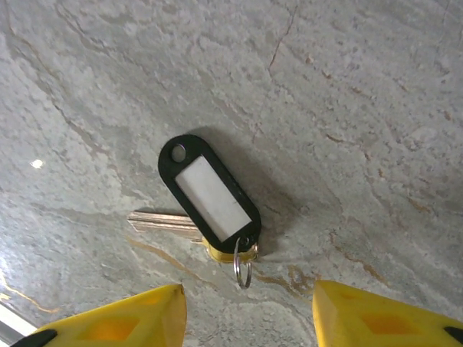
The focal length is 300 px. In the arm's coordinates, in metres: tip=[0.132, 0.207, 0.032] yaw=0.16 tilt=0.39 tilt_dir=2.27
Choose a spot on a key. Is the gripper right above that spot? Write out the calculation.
Key: at (208, 198)
Where the gripper would land: (260, 272)
Offset right in the image ≈ -0.019 m
Offset up in the image ≈ 0.029 m
Image right, in the arm's axes = (cos(yaw), sin(yaw)) = (cos(0.16), sin(0.16)) = (0.987, 0.159)
Image up, in the arm's axes = (-sin(yaw), cos(yaw)) = (-0.159, 0.987)
Move = offset right · image right + offset up · image up = -0.019 · (0.987, 0.159) + 0.029 · (-0.159, 0.987) = (-0.023, 0.026) m
New position = tip + move = (0.132, 0.207) + (-0.023, 0.026) = (0.109, 0.233) m
Distance to move = √((-0.023)² + 0.026²) = 0.035 m
Lined up (within 0.02 m)? 0.035 ≥ 0.02, so no
